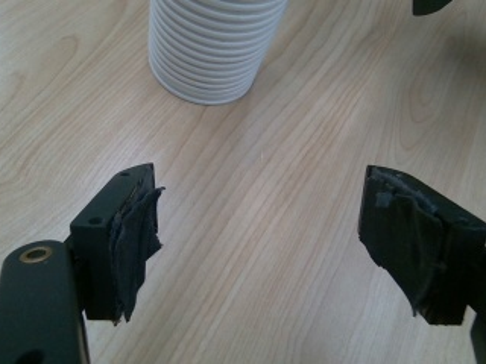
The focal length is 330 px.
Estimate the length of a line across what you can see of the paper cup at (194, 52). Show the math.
Actual size: about 6.8 cm
Edges: (149, 52), (265, 52)
Size in pixels = 265 - 149 = 116 px
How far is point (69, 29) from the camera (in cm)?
21.2
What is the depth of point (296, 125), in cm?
21.8
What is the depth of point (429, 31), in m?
0.296
